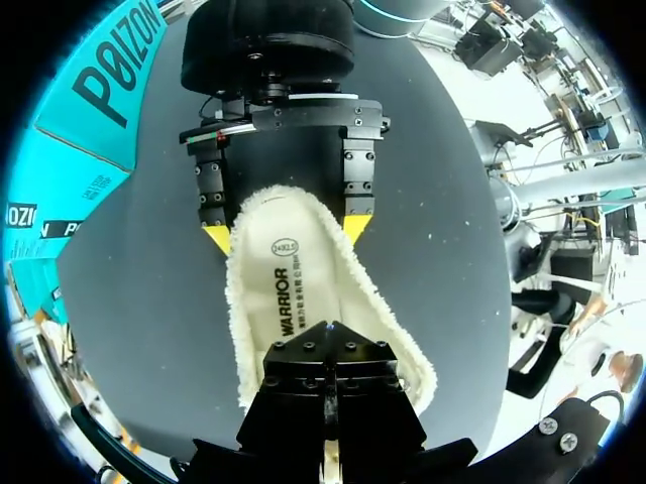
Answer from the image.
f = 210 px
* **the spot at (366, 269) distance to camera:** 17.4 centimeters
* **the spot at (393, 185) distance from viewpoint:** 17.7 centimeters
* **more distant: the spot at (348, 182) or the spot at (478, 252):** the spot at (478, 252)
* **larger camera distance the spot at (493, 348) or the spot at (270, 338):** the spot at (493, 348)
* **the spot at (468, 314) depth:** 18.8 centimeters
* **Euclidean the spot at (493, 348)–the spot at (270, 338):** 27.5 centimeters
